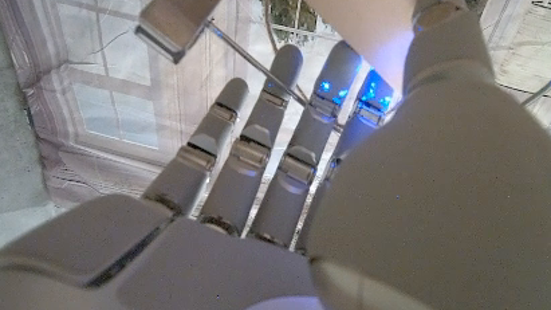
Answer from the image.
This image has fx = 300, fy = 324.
<question>What depth would a depth sensor at the camera report for the surface at (95,157)? Answer in centimetres. Reply in plain English.</question>
<answer>Estimated at 73.1cm.</answer>
<question>Where along the depth axis is the surface at (70,185), counting from the camera? Answer in centimetres. Reply in plain English.</question>
<answer>Roughly 80.5cm.</answer>
<question>Which is closest to the camera between the surface at (42,146) and the surface at (48,70)? Reply in plain English.</question>
<answer>The surface at (48,70) is nearer the lens.</answer>
<question>distance the surface at (42,146) and the surface at (48,70)
Answer in centimetres. Reply in plain English.</question>
<answer>About 21.1cm apart.</answer>
